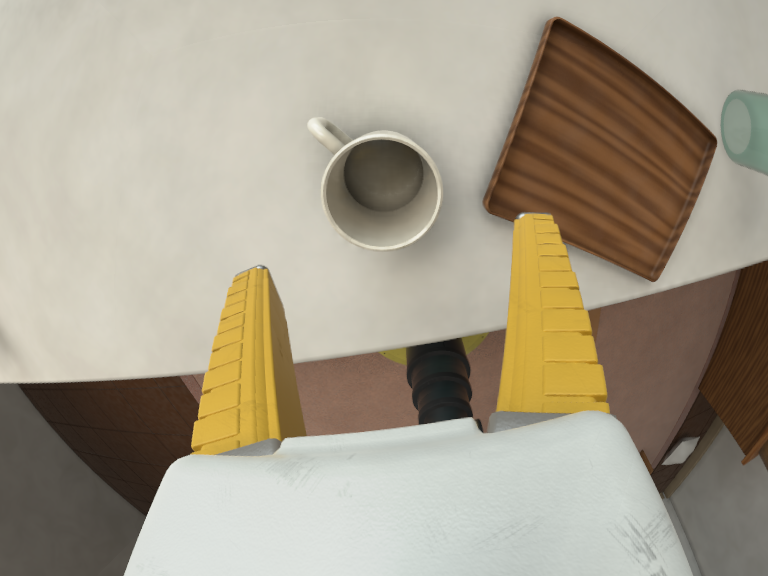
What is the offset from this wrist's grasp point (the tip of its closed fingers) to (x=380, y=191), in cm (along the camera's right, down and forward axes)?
(-0.8, -8.3, 16.2)

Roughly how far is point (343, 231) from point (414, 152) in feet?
0.39

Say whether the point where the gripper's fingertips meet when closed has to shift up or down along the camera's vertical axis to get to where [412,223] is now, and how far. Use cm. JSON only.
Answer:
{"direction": "up", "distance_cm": 4.2}

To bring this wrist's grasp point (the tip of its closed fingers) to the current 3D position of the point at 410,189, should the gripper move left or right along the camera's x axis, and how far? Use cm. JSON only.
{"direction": "right", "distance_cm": 2.2}

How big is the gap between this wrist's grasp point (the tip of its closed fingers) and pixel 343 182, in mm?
181

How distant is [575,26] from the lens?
0.23 meters

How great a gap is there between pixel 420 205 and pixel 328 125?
10.8 cm

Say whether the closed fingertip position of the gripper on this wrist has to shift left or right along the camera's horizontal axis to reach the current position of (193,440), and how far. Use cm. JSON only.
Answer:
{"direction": "left", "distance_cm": 5.0}

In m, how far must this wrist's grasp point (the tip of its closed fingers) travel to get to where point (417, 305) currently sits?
0.24

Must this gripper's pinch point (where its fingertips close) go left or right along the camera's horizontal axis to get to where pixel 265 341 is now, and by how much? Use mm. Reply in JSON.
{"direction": "left", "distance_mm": 43}

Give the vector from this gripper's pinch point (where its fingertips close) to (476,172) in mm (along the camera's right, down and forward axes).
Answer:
(89, -104, 156)

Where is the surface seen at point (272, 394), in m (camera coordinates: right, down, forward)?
(-0.029, 0.028, 0.083)

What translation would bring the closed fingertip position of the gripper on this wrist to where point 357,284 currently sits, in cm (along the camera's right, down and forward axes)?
(-3.4, 0.8, 22.1)

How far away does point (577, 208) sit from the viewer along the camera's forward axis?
1.096 feet

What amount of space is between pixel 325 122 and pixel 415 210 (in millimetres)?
111

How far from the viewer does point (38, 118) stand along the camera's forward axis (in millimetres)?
264

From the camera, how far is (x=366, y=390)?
5.189ft

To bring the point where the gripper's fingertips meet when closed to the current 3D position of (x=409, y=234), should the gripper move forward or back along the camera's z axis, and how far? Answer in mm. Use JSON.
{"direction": "forward", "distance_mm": 102}

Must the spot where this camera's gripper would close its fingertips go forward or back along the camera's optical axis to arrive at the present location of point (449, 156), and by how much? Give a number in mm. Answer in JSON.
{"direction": "forward", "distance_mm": 149}

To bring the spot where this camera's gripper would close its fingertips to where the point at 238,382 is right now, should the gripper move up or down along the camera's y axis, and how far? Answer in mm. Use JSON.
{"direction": "down", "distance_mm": 39}
